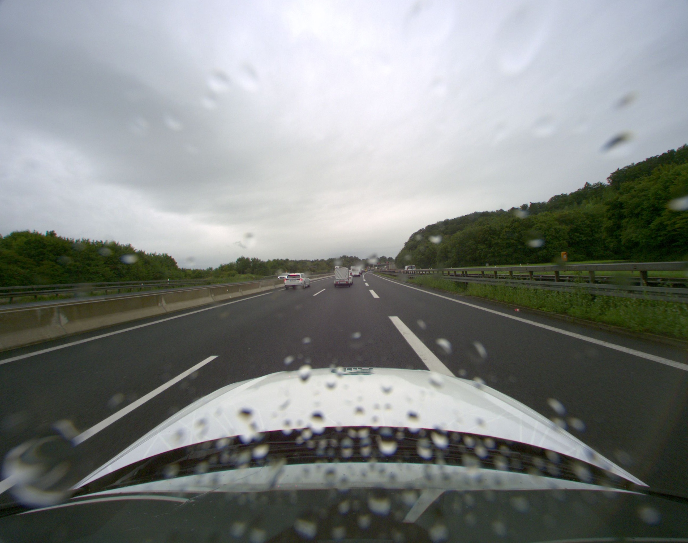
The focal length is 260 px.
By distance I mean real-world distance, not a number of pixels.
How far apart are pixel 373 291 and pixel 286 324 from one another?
11686mm

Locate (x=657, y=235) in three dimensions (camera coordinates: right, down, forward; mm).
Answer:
(37347, -4188, 31139)

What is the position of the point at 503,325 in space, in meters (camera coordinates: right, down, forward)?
(4.08, 1.45, 6.81)

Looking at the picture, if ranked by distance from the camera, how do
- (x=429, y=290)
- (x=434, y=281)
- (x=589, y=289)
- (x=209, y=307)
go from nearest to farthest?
1. (x=589, y=289)
2. (x=209, y=307)
3. (x=429, y=290)
4. (x=434, y=281)

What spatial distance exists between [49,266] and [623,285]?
72.0m

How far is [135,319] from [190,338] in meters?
4.37

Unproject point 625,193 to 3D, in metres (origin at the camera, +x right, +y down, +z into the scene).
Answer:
(41.21, -11.20, 38.34)

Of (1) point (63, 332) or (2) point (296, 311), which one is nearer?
(1) point (63, 332)

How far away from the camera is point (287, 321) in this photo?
8056mm

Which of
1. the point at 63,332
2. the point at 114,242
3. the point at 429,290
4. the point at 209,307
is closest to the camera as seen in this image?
the point at 63,332

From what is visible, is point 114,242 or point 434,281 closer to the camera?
point 434,281

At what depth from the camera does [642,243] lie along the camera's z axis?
33.7 meters

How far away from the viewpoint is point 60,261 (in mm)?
47755

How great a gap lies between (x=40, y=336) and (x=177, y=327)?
272 cm

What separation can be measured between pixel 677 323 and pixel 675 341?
34 cm

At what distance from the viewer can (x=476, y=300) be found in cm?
1293

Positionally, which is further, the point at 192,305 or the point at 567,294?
the point at 192,305

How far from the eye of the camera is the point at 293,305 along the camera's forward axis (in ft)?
39.2

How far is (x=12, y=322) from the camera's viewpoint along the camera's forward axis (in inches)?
226

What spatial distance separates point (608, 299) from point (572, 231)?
87.0 m

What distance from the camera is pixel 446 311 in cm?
916

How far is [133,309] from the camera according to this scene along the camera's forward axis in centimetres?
894

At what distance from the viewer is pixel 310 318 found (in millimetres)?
8484
